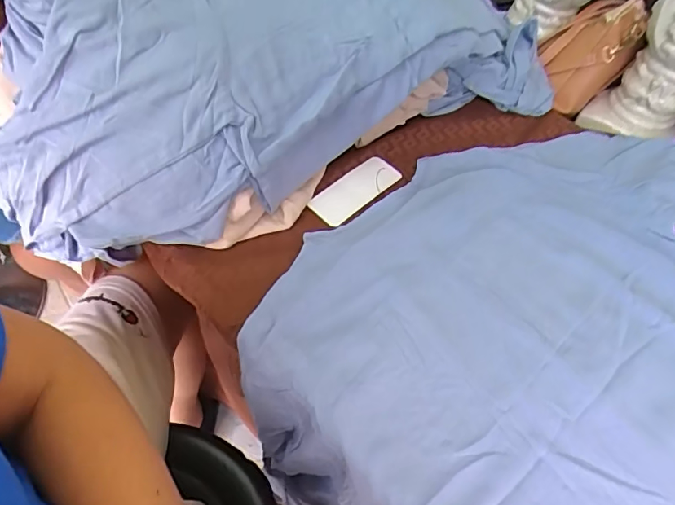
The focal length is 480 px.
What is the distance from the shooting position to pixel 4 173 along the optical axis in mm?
456

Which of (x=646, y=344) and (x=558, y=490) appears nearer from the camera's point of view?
(x=558, y=490)

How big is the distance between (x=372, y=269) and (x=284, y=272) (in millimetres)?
92

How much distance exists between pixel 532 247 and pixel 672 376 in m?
0.182

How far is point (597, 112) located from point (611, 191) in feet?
0.670

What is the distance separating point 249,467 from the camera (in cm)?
57.3

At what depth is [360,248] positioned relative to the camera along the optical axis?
1.679ft

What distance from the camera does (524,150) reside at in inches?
24.87

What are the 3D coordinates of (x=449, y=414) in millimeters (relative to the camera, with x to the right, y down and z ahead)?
(101, 147, 436)

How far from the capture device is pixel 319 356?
0.449 meters

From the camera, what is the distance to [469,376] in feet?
1.507

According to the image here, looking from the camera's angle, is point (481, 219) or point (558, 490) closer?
point (558, 490)

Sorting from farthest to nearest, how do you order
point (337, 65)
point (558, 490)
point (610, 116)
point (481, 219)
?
1. point (610, 116)
2. point (481, 219)
3. point (337, 65)
4. point (558, 490)

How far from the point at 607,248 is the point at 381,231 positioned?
266mm

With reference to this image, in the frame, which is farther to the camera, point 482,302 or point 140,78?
point 482,302

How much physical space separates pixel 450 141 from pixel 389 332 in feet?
0.972

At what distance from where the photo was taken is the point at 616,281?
53.1 centimetres

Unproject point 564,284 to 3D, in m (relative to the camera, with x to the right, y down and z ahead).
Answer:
(0.246, 0.035, 0.522)

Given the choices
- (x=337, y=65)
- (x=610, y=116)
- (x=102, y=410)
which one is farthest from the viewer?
(x=610, y=116)

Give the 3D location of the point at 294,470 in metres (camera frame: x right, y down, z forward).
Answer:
(-0.047, 0.238, 0.526)

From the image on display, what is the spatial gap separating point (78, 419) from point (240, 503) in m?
0.318

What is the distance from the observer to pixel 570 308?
0.507 metres

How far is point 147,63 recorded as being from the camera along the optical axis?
1.484 feet
